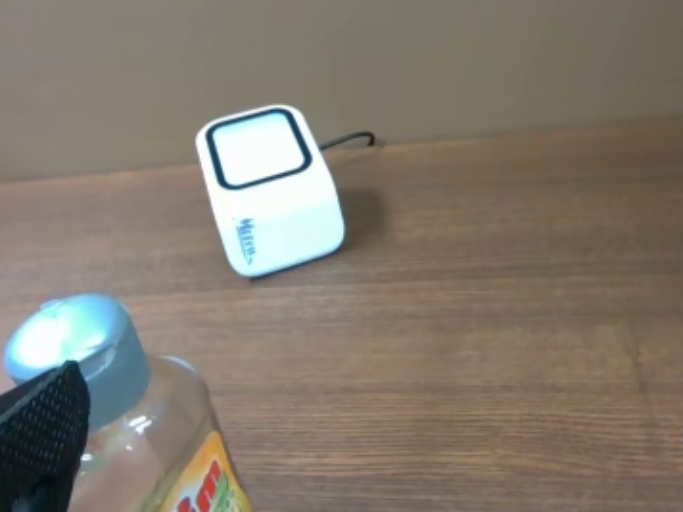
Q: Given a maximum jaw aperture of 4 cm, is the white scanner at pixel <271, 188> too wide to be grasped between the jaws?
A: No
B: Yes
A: B: Yes
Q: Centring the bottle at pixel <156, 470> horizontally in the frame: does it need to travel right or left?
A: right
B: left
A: A: right
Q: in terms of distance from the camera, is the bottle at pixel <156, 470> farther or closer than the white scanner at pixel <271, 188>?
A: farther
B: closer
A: B: closer
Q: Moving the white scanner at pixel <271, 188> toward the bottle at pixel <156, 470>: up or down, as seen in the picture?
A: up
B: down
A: B: down
